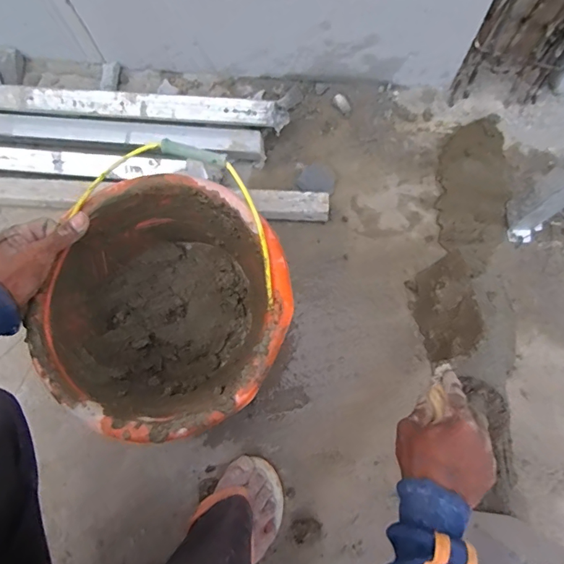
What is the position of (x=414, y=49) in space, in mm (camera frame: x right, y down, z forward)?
(204, -357, 663)

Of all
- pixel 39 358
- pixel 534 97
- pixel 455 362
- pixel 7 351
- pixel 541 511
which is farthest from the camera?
pixel 534 97

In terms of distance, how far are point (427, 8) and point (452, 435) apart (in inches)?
21.83

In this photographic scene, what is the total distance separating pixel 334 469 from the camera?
613mm

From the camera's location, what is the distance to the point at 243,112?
658 millimetres

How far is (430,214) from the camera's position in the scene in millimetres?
690

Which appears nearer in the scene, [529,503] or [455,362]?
[455,362]

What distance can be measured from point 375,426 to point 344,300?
0.624ft

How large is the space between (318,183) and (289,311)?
0.303 metres

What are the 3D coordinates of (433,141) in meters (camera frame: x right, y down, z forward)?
(0.255, -0.236, 0.723)

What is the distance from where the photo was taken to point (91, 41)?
733 mm

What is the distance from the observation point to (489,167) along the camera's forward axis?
701 mm

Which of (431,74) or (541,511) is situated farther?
(431,74)

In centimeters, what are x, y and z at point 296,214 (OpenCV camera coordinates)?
(2.3, -10.6, 67.4)

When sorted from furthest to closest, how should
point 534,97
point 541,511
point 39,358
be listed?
1. point 534,97
2. point 541,511
3. point 39,358

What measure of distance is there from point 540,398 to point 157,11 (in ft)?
2.655

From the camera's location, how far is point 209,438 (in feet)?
2.053

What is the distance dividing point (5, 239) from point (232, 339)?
298 mm

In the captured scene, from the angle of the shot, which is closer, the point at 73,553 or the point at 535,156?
the point at 73,553

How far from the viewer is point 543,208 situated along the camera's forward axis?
0.595m

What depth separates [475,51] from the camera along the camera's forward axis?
2.125 ft

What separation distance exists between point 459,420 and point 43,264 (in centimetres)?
44.1

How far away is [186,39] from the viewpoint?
703 millimetres
